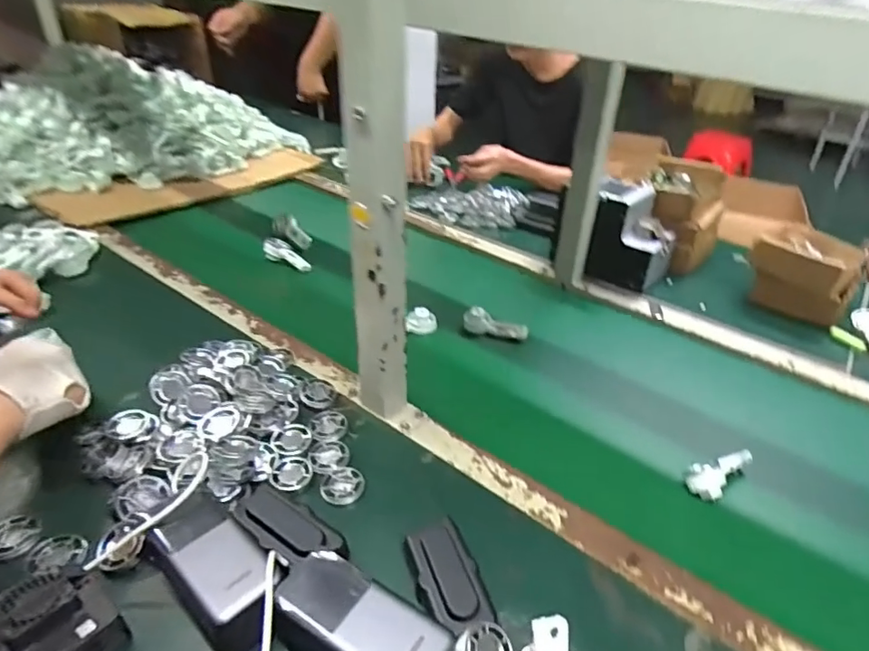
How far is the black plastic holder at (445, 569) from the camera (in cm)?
44.8
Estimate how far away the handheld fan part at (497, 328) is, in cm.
78.8
